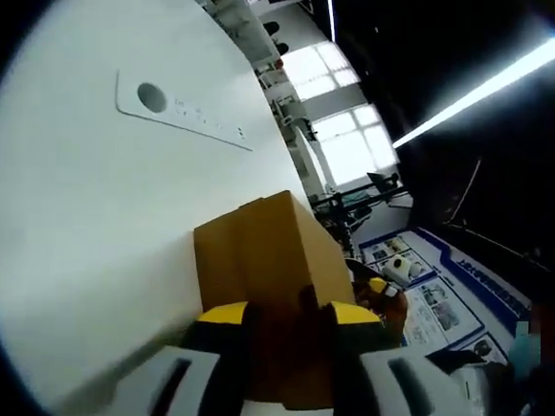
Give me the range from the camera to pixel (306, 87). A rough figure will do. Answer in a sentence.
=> I'd say 16 feet.
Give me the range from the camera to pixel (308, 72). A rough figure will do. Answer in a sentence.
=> I'd say 15 feet.
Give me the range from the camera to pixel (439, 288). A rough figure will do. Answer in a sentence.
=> I'd say 6 feet.
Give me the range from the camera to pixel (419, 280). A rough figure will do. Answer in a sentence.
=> I'd say 8 feet.
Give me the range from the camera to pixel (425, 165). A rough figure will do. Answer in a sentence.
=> I'd say 11 feet.
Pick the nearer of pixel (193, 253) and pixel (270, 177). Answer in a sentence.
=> That's pixel (193, 253).
